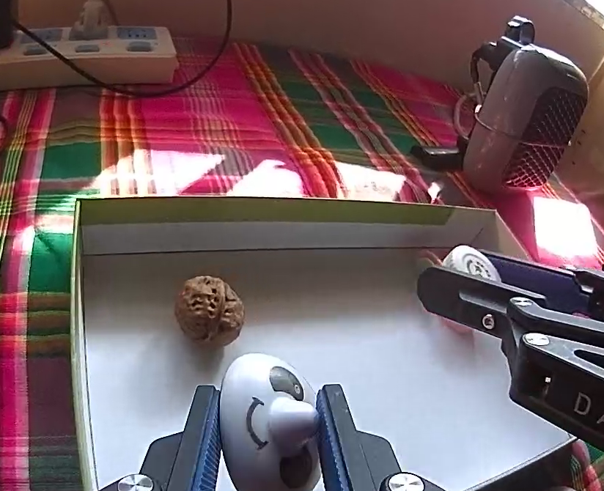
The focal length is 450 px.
point 90,312 vs point 127,180 closest: point 90,312
closest between point 214,146 and point 153,431: point 153,431
closer to camera (point 412,443 vs point 524,350): point 524,350
estimated depth of point 495,226: 27 cm
